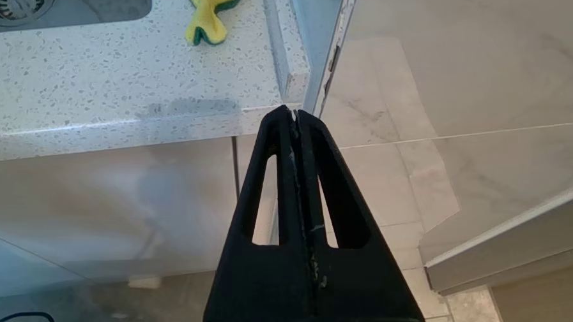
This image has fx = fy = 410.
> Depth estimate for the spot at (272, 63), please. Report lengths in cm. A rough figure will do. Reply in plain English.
The estimated depth of the spot at (272, 63) from the camera is 34 cm.
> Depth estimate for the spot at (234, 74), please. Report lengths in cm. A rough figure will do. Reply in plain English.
The estimated depth of the spot at (234, 74) from the camera is 33 cm.
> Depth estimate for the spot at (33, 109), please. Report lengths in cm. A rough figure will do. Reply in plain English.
The estimated depth of the spot at (33, 109) from the camera is 29 cm.
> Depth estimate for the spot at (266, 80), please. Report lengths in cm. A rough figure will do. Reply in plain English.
The estimated depth of the spot at (266, 80) from the camera is 33 cm.
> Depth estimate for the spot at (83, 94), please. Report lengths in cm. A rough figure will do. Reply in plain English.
The estimated depth of the spot at (83, 94) from the camera is 30 cm.
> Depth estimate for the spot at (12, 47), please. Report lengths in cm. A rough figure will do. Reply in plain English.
The estimated depth of the spot at (12, 47) from the camera is 31 cm.
